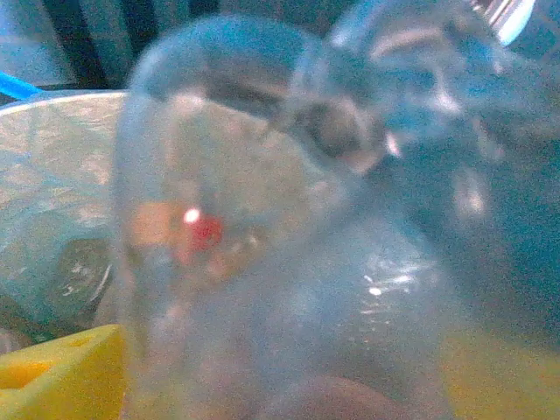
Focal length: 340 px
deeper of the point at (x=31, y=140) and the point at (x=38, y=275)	The point at (x=38, y=275).
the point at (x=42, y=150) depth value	14.9 centimeters.
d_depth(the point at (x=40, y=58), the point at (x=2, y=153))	8.9 centimeters.
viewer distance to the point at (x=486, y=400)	7.4 centimeters.
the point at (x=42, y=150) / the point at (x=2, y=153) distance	1.4 centimeters.
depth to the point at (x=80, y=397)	7.1 centimeters.
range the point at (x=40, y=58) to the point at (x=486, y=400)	29.9 centimeters.
